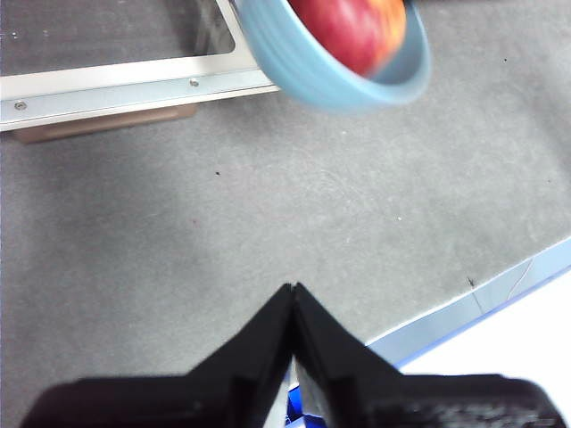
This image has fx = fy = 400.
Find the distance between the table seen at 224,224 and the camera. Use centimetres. 33.7 centimetres
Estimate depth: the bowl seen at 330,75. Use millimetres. 217 millimetres
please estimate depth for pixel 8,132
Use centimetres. 30.4 centimetres
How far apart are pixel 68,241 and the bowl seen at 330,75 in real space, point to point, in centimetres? 21.7 centimetres
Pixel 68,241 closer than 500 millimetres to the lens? Yes
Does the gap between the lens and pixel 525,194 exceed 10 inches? Yes
